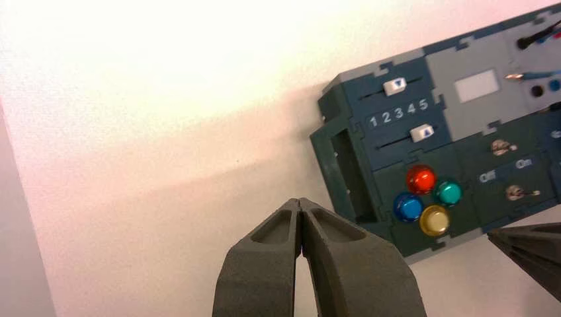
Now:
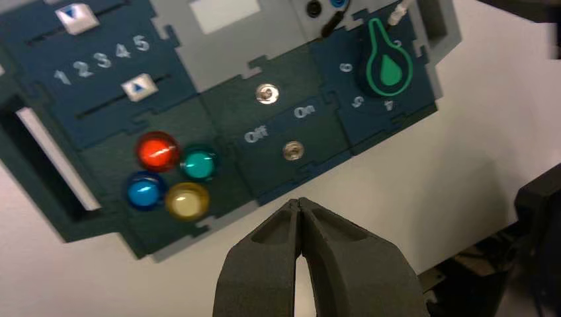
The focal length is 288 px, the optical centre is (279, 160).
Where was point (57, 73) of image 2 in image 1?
[372, 119]
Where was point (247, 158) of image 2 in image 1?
[479, 193]
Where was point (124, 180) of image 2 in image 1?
[396, 197]
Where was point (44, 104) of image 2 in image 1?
[360, 137]
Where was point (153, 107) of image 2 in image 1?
[423, 147]
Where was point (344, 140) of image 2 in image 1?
[552, 190]
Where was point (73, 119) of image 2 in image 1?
[373, 149]
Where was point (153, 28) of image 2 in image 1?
[431, 95]
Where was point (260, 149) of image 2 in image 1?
[489, 188]
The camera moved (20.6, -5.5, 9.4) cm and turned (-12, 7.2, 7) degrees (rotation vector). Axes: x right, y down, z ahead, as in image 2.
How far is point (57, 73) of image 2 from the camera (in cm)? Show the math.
In image 1: (372, 119)
Lens distortion: small
With the camera's turn undone = (372, 119) rotated by (12, -7.2, -7) degrees = (328, 48)
Disparity in x = 328 − 57 = 271 px
Pixels from centre = 328 − 279 = 49 px
Depth = (focal length × move right − pixels from centre × move ahead) / disparity = (288 × 20.6 − 49 × 9.4) / 271 = (5932.8 − 460.6) / 271 = 5472.2 / 271 = 20.2 cm
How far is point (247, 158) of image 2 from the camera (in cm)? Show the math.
In image 1: (479, 193)
Lens distortion: small
With the camera's turn undone = (479, 193) rotated by (12, -7.2, -7) degrees = (429, 111)
Disparity in x = 429 − 247 = 182 px
Pixels from centre = 429 − 279 = 150 px
Depth = (focal length × move right − pixels from centre × move ahead) / disparity = (288 × 20.6 − 150 × 9.4) / 182 = (5932.8 − 1410) / 182 = 4522.8 / 182 = 24.9 cm
